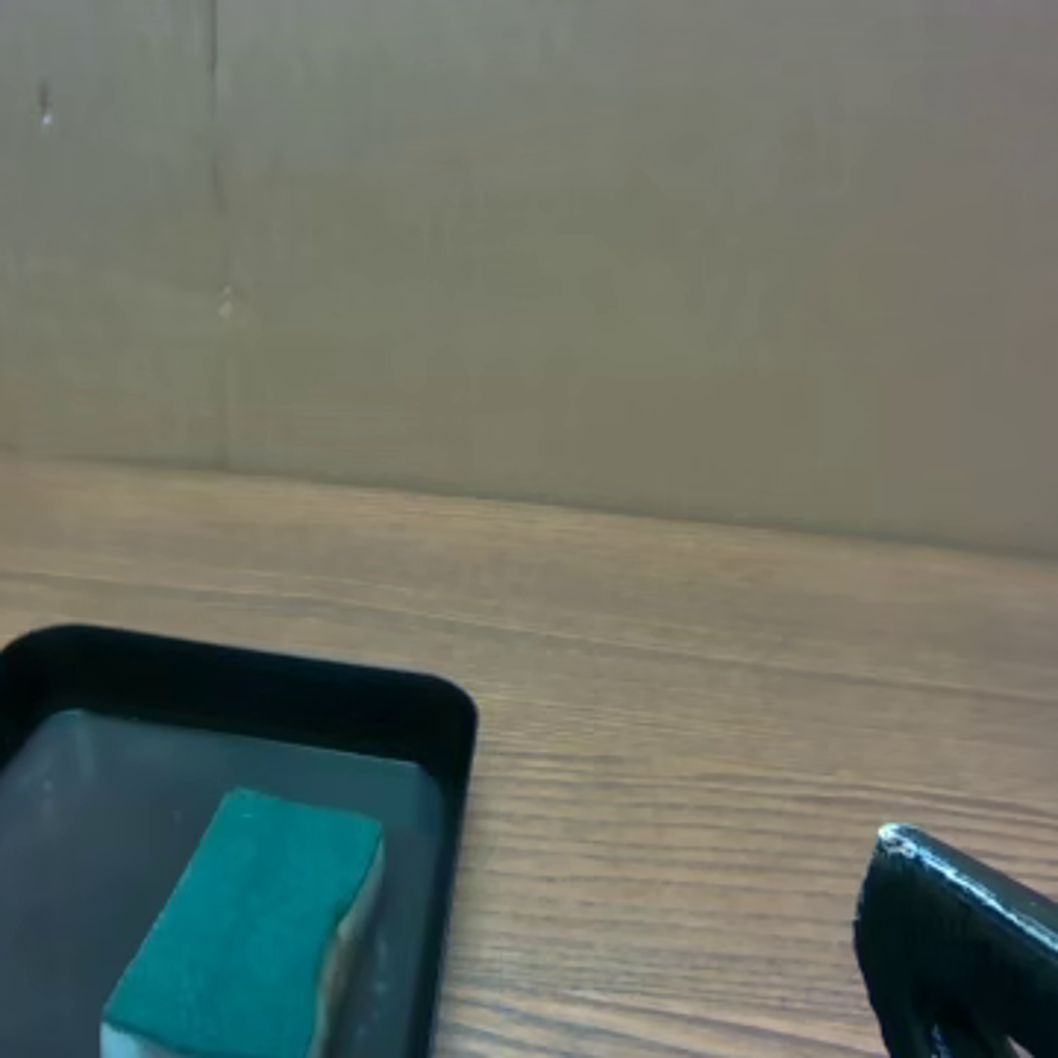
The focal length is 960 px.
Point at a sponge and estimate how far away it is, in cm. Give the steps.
Location: (248, 918)
Endpoints: (168, 897), (329, 961)
Apparent span = sqrt((329 - 168)^2 + (961 - 897)^2) = 173 px
True span: about 5.1 cm
Depth = focal length * true span / apparent span = 960 * 5.1 / 173 = 28.3 cm
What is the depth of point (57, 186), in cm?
57.7
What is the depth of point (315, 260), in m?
0.582
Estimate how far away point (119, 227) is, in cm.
58.5
